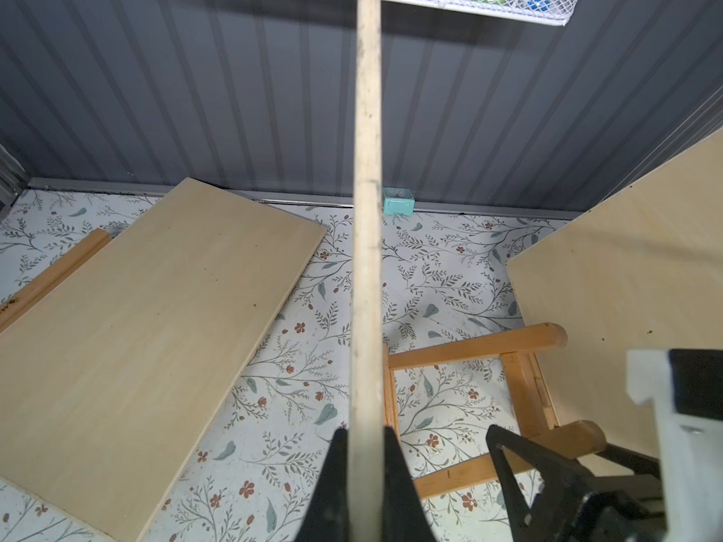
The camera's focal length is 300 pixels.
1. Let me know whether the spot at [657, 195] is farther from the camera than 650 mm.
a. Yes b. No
b.
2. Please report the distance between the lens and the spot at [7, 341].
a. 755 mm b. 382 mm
b.
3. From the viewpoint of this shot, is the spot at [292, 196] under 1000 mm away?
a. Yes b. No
a.
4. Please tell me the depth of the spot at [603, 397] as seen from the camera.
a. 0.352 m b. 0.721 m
a.
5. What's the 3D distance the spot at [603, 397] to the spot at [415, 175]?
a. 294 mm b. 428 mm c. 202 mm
b.
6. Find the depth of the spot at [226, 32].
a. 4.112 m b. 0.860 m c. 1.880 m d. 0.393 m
d.
